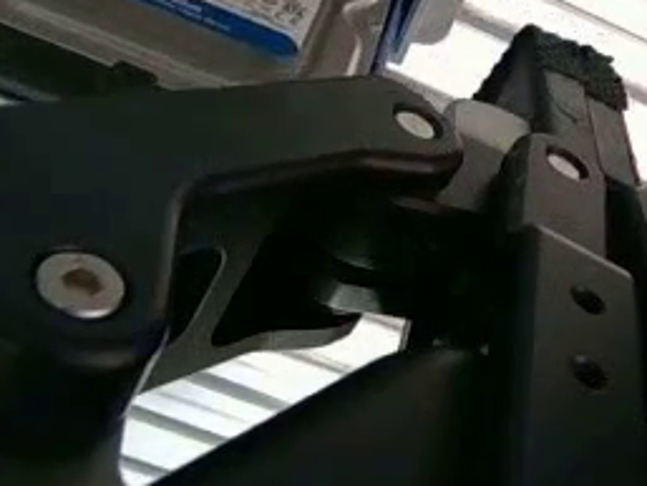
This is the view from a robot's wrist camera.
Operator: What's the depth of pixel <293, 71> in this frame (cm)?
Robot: 25.7
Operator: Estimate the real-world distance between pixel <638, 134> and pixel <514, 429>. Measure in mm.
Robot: 346
